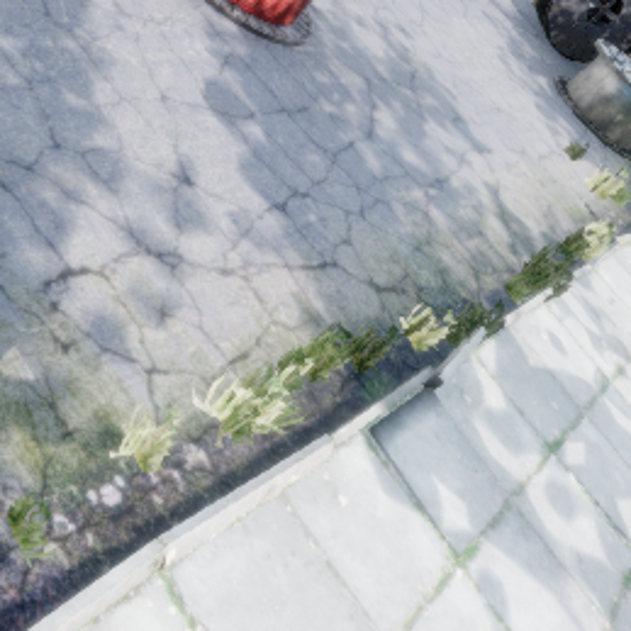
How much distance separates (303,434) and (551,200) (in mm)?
7124

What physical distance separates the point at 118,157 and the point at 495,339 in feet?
12.4

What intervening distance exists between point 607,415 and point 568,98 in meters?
8.67

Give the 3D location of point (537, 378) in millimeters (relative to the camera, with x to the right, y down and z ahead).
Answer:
(1834, 568, 7358)

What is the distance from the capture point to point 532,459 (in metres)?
6.43

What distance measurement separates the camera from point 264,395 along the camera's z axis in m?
4.36

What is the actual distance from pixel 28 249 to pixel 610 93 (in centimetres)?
1280

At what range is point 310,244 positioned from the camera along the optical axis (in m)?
6.16

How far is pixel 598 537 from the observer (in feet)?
20.9

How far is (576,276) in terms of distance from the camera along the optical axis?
362 inches

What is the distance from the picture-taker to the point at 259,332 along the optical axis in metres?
5.05

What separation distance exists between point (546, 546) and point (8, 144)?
4506mm

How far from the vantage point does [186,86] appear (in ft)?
20.9

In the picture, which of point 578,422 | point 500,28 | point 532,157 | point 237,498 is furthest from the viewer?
point 500,28

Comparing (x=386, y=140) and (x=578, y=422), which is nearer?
(x=578, y=422)

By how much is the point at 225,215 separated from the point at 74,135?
4.00ft

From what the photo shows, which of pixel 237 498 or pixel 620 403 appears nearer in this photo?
pixel 237 498

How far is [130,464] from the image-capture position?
3.70 meters

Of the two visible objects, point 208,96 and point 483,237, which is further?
point 483,237

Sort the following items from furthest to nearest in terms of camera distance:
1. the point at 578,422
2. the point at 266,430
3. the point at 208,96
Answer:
the point at 578,422, the point at 208,96, the point at 266,430

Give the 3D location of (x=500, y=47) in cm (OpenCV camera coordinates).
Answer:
(294, -453, 1440)

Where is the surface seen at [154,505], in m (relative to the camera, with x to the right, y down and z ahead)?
(-0.79, 0.92, 3.66)

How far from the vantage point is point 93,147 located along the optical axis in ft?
16.5
